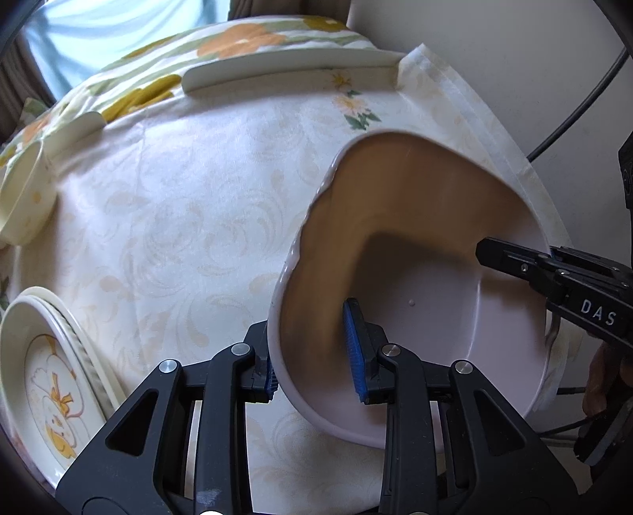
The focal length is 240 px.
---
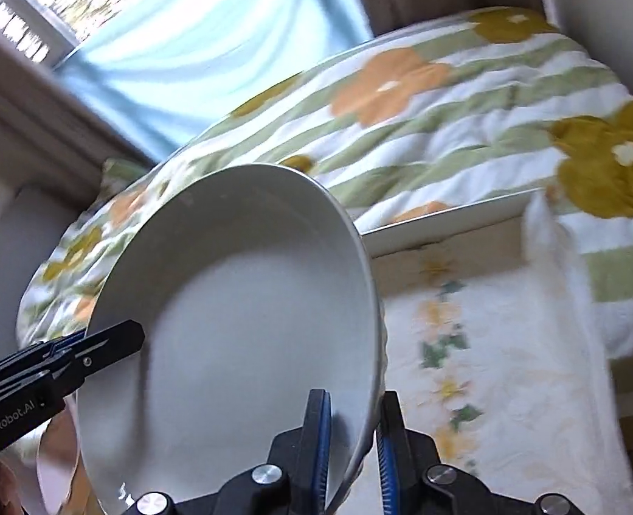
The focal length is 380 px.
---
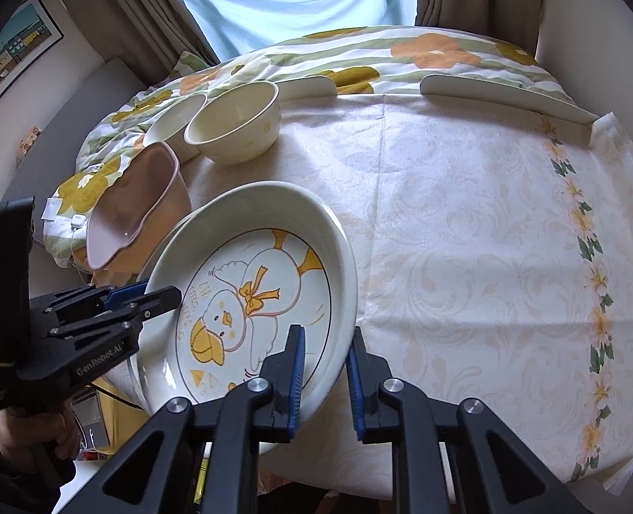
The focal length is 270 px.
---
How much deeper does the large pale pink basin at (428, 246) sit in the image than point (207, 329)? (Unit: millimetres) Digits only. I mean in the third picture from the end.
34
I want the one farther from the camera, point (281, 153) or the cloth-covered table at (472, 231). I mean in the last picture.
point (281, 153)
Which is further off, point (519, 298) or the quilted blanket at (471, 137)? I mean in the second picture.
quilted blanket at (471, 137)
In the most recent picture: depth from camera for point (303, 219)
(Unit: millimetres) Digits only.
151
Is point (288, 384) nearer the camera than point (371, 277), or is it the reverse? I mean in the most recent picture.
point (288, 384)
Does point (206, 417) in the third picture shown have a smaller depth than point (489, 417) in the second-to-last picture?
Yes
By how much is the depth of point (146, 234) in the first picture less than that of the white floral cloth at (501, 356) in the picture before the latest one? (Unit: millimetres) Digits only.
81
